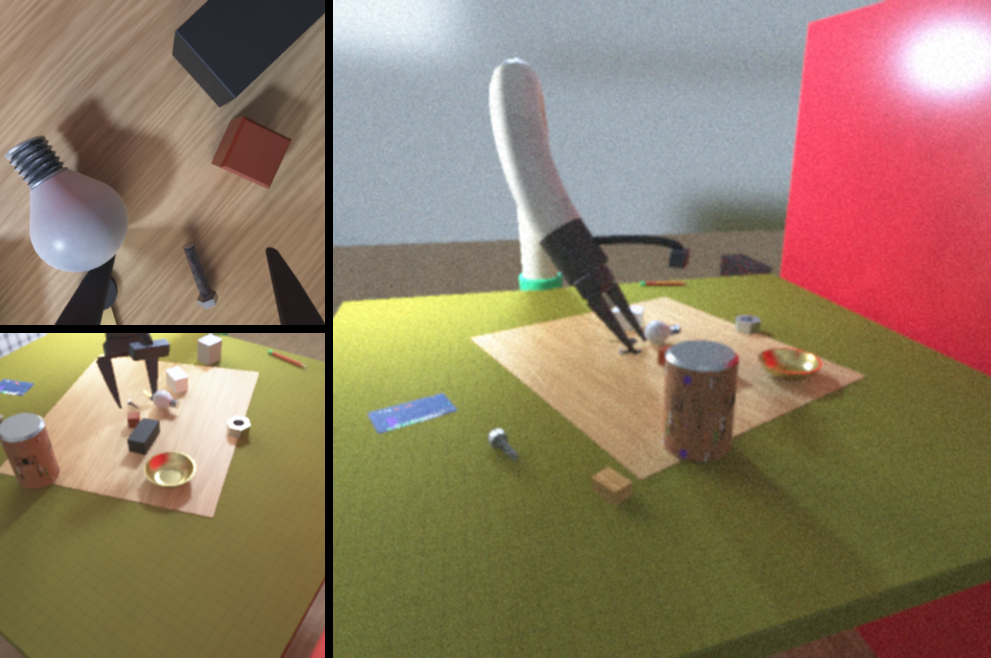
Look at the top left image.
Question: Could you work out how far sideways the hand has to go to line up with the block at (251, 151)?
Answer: right 2.5 cm

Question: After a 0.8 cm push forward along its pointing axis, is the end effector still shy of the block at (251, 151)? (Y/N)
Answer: Y

